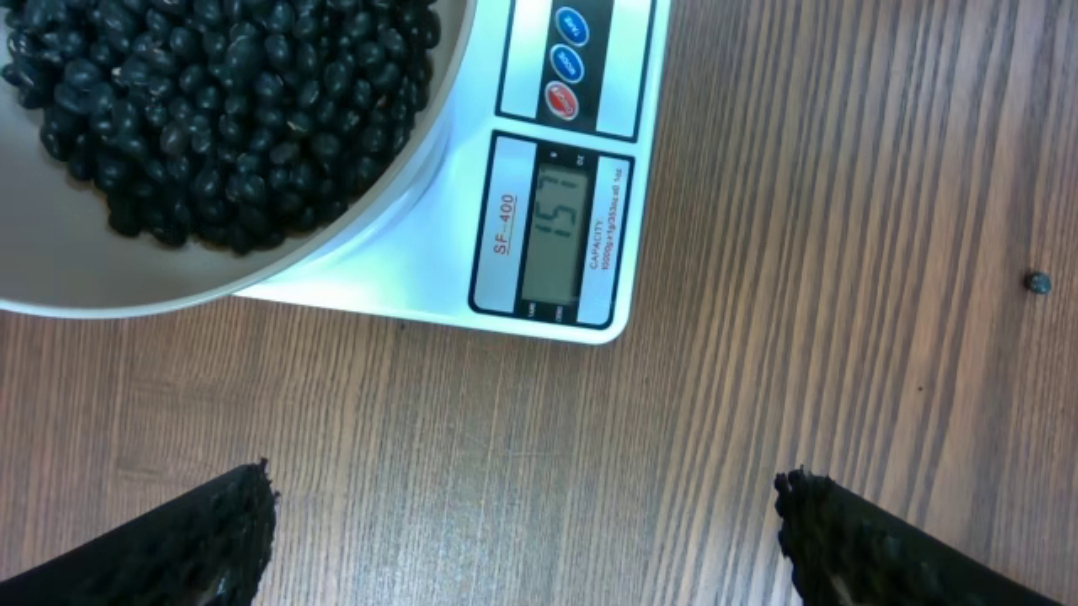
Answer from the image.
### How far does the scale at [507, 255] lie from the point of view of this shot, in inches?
That's 8.0 inches.

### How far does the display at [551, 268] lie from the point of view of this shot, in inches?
That's 8.1 inches.

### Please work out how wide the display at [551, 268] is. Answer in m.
roughly 0.019 metres

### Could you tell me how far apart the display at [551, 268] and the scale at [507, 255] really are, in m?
roughly 0.017 metres

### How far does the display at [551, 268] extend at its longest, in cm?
I'd put the display at [551, 268] at 5.0 centimetres.

